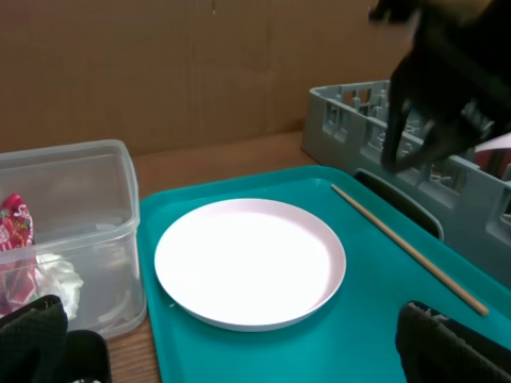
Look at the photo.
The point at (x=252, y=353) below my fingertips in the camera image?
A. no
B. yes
B. yes
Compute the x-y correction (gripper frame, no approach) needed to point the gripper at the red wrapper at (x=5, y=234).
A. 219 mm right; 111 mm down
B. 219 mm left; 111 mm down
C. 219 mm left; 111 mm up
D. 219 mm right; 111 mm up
B. 219 mm left; 111 mm down
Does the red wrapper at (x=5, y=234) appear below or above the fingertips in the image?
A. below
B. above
B. above
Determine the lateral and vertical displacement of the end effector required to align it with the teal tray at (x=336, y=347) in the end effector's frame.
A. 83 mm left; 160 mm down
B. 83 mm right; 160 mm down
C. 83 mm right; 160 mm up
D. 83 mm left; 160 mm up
B. 83 mm right; 160 mm down
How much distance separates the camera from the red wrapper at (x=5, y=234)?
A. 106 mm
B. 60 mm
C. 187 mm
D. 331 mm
D. 331 mm
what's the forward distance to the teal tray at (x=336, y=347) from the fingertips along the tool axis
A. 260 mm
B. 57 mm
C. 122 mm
C. 122 mm
